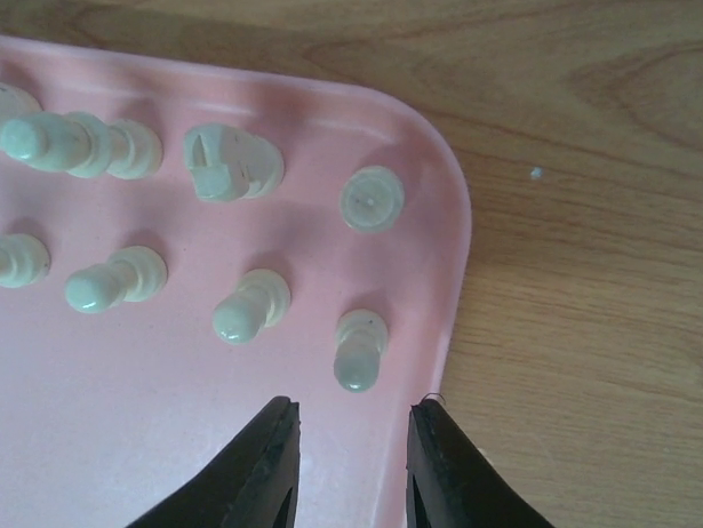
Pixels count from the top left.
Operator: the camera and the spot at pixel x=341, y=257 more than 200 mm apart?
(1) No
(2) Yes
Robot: 1
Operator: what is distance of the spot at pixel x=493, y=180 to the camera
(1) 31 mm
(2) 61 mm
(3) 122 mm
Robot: 3
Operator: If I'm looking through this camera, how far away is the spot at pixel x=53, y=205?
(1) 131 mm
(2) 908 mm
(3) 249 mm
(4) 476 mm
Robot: 1
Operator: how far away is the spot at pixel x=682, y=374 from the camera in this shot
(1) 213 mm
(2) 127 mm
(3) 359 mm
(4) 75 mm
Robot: 2
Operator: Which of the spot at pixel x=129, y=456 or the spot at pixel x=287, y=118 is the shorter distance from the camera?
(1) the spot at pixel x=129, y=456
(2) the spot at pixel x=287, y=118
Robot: 2
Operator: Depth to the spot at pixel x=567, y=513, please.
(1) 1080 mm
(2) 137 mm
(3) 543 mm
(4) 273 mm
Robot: 2
